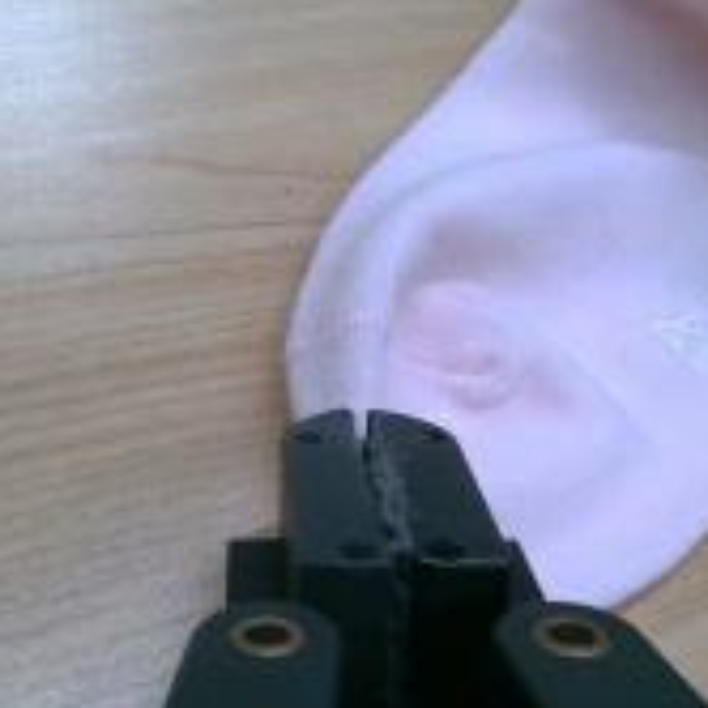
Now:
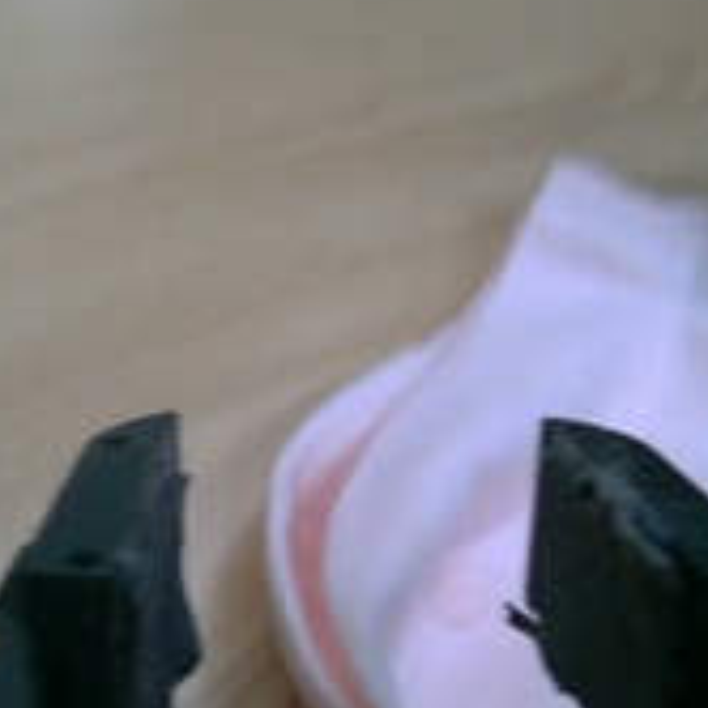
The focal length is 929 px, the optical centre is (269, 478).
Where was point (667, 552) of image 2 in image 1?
on the gripper
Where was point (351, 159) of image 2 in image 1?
out of view
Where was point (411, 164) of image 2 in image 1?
out of view
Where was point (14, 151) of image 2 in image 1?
out of view
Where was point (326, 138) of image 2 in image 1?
out of view
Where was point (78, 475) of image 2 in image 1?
on the gripper
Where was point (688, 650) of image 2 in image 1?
on the gripper
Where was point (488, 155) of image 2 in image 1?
out of view
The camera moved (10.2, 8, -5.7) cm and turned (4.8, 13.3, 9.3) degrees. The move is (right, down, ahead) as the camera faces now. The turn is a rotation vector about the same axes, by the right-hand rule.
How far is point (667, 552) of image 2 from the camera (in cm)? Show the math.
Match in image 1: it moves with the camera, so can't triangulate
Depth by eye ~ 7.6 cm
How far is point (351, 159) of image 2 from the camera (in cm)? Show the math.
Match in image 1: out of view, so can't triangulate
Depth by eye ~ 24.2 cm
